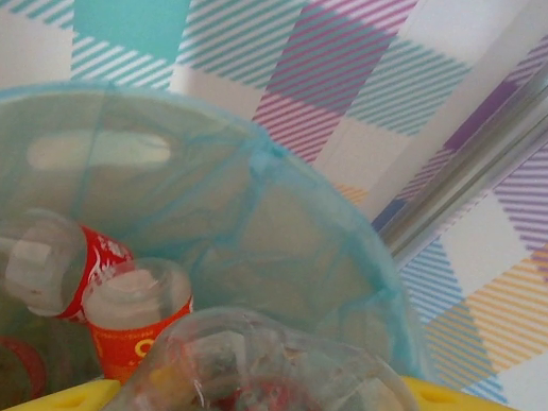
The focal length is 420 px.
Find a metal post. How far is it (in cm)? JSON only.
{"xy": [503, 126], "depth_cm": 42.2}
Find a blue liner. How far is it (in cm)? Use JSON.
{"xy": [312, 210], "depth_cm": 26.2}
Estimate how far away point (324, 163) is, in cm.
47.7
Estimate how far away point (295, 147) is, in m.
0.456
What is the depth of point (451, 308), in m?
0.484
